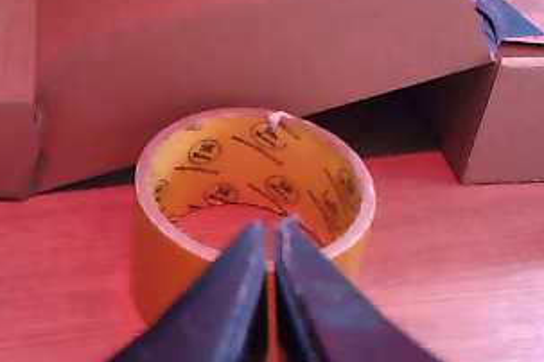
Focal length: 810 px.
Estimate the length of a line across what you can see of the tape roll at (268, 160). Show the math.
True size: about 8.6 cm
Edges: (133, 228), (369, 173)
Size in the image = sqrt((369 - 133)^2 + (228 - 173)^2) = 242 px
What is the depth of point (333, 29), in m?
0.325
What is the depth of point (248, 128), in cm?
32.2
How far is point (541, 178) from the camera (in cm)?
38.2
